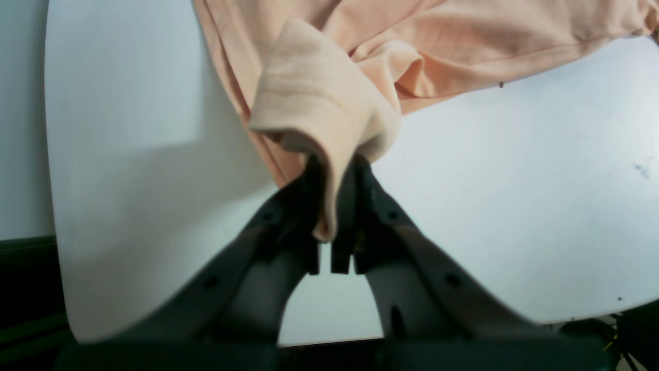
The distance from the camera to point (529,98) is 21.4 cm.
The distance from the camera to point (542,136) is 21.1 cm.
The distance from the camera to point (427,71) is 22.4 cm.
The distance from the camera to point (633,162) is 20.0 cm.
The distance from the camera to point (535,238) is 20.8 cm.
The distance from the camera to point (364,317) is 22.9 cm.
